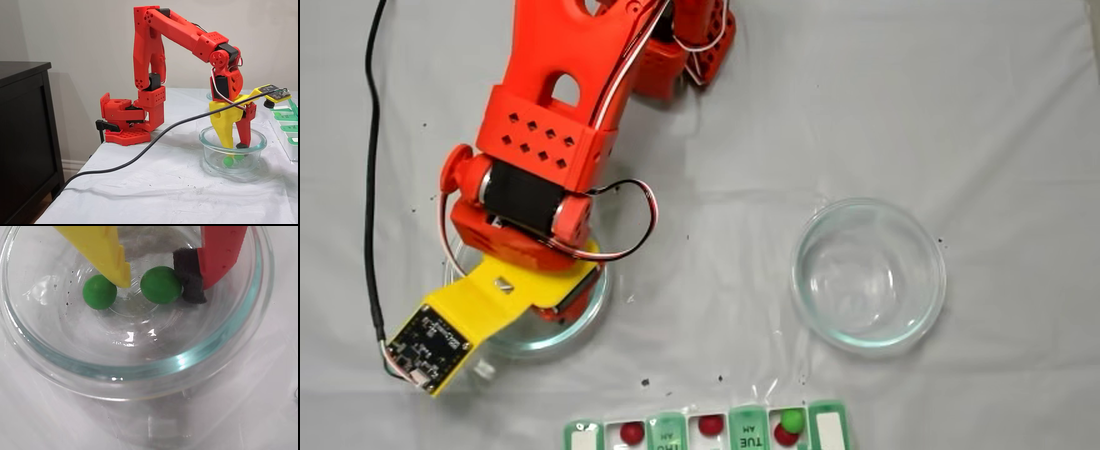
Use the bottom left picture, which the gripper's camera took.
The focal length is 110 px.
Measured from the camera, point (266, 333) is 111 millimeters away.
